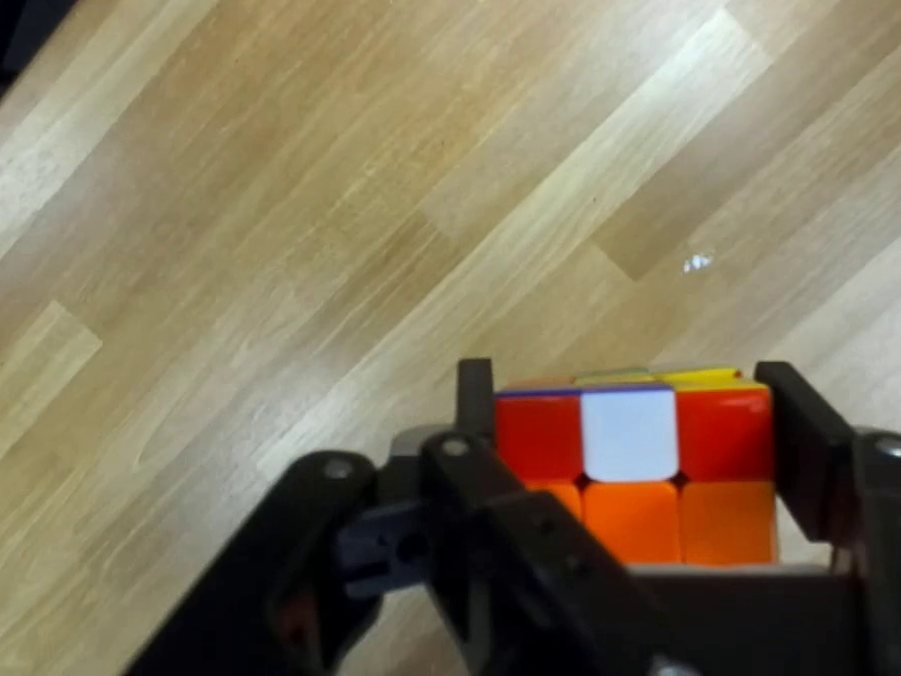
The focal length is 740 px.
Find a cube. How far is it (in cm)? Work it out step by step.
Pixel: (629, 413)
Endpoints: (628, 386), (631, 481)
Apparent span = √((631 - 628)² + (481 - 386)²) = 95 px
Real span ≈ 1.8 cm
Distance from the camera = focal length × real span / apparent span = 740 × 1.8 / 95 = 14.0 cm
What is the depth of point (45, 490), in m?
0.313
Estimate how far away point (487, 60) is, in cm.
26.8
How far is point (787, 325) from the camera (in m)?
0.283
